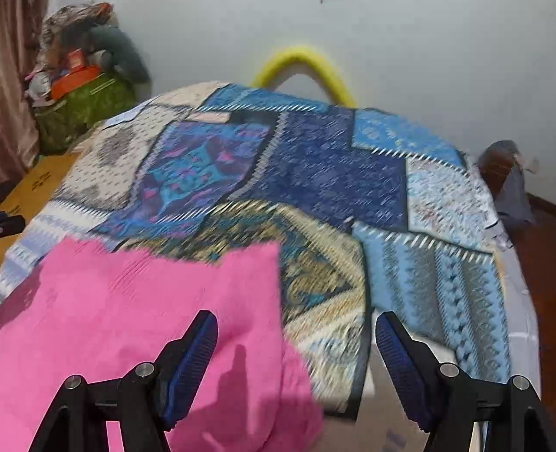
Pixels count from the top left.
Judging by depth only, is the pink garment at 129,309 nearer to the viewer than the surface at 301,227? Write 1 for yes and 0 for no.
1

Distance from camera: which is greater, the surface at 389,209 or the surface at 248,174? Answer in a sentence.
The surface at 248,174 is further.

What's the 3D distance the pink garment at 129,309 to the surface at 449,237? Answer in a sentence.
It's about 33.6 centimetres.

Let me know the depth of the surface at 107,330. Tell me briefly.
15.6 centimetres from the camera.

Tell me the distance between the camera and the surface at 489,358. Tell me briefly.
Close to 16.6 centimetres.

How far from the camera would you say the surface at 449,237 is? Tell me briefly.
Looks like 27.3 centimetres.

